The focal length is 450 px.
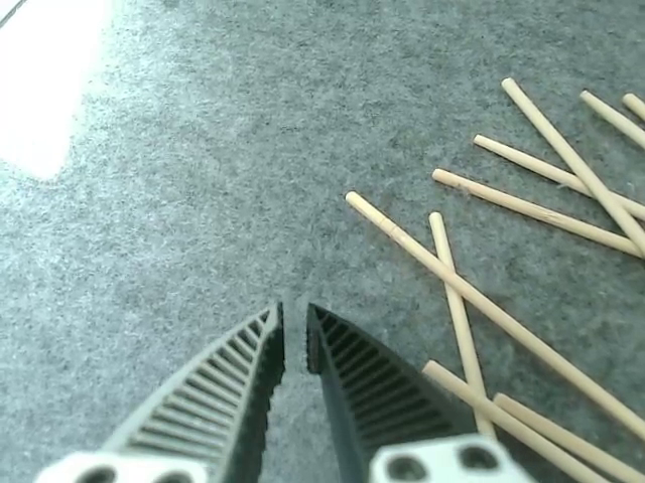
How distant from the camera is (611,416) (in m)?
0.166

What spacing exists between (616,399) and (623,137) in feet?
0.418

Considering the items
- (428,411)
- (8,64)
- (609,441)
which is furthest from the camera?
(8,64)

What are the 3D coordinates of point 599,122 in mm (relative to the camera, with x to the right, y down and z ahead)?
(138, -60, 226)

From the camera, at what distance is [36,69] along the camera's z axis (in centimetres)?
25.1

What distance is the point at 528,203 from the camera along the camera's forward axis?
201mm

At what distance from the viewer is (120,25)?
0.266 m

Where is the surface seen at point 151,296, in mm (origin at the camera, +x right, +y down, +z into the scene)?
(-71, 23, 192)

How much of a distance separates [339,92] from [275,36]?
0.184 feet

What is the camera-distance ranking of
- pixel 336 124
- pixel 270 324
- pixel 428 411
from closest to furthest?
pixel 428 411 → pixel 270 324 → pixel 336 124

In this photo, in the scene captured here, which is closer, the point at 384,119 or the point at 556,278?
the point at 556,278

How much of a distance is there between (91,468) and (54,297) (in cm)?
14.1

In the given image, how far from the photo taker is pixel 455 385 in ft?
0.546

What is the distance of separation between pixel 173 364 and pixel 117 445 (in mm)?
97

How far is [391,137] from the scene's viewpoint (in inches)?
8.84

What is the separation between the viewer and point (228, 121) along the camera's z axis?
0.233 meters

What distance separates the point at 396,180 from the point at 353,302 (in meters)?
0.064

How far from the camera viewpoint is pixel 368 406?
94 millimetres

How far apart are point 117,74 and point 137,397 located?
0.173 m

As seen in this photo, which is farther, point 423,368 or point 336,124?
point 336,124

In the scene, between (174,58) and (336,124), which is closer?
(336,124)

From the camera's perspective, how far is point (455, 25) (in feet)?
0.847

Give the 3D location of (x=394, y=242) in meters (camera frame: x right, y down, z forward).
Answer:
(0.033, 0.000, 0.200)
